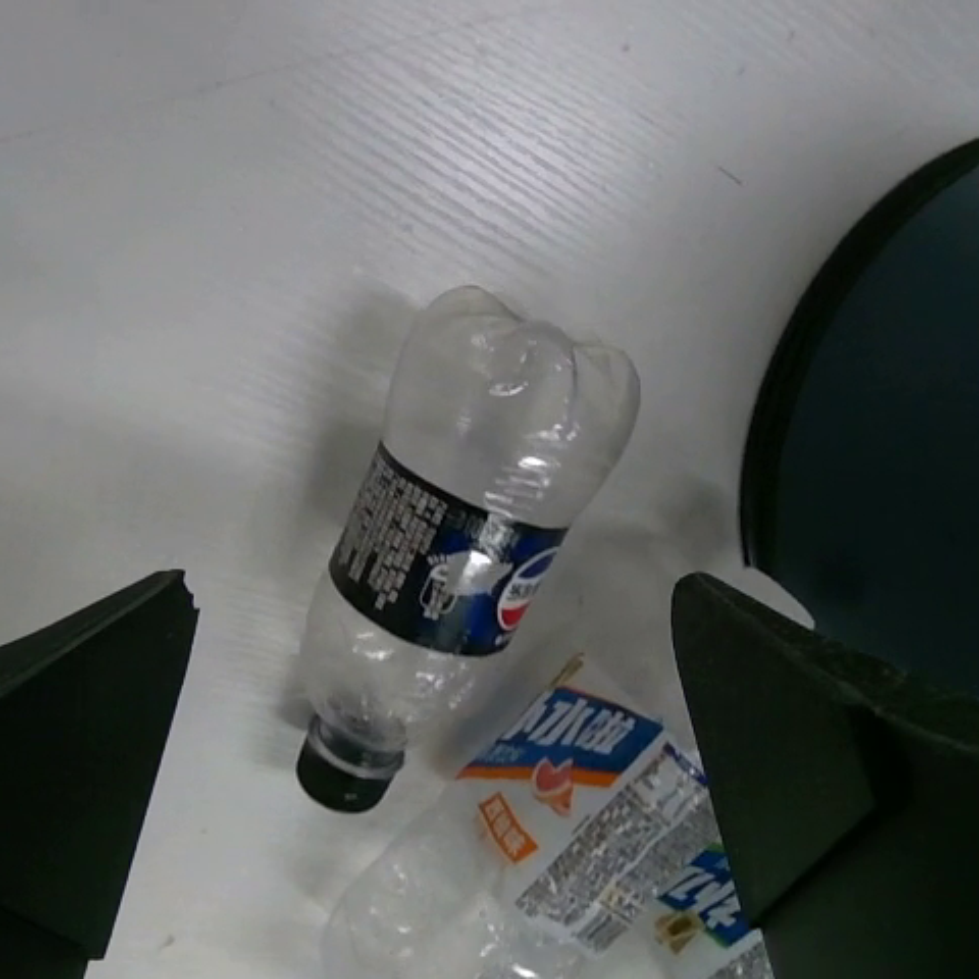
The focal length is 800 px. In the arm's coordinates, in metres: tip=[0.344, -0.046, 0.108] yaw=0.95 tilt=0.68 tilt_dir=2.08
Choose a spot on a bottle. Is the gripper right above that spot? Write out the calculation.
Bottle: at (510, 417)
Where the gripper would land: (359, 500)
Gap right in the picture ~ 0.034 m
Gap up in the picture ~ 0.023 m
Picture right, in the arm's axes = (cos(yaw), sin(yaw)) = (cos(0.95), sin(0.95)) = (0.582, 0.813)
Picture up, in the arm's axes = (-sin(yaw), cos(yaw)) = (-0.813, 0.582)
Move = gap right * picture right + gap up * picture up = 0.034 * (0.582, 0.813) + 0.023 * (-0.813, 0.582) = (0.001, 0.041) m
Target = tip + move = (0.344, -0.046) + (0.001, 0.041) = (0.345, -0.005) m
Distance to move = sqrt(0.001**2 + 0.041**2) = 0.041 m
Lined up (within 0.02 m)? 0.041 >= 0.02, so no
